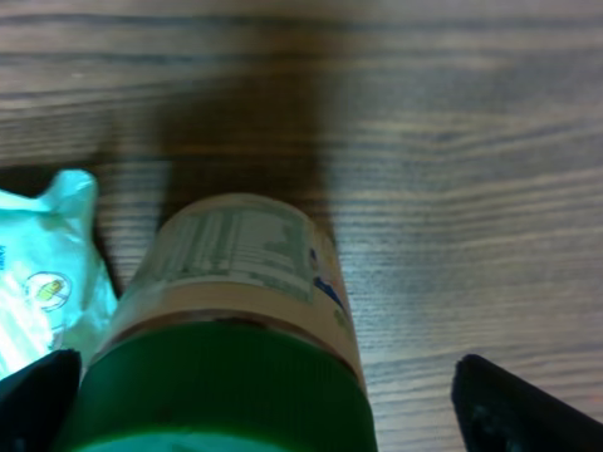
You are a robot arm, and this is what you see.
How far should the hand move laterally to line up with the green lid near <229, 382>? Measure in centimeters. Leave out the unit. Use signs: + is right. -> -0.6
